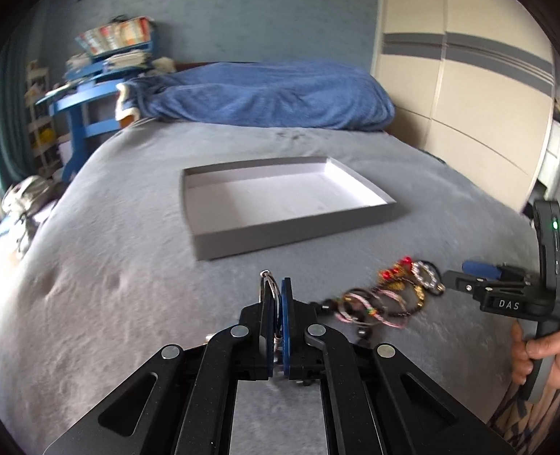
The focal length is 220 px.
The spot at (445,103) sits 1054 millimetres from the camera.
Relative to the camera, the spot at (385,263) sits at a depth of 253 millimetres.
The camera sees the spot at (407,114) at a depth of 1436 millimetres.
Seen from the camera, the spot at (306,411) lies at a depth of 117 millimetres.
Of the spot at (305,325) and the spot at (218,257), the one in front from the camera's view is the spot at (305,325).
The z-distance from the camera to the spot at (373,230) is 308 millimetres.
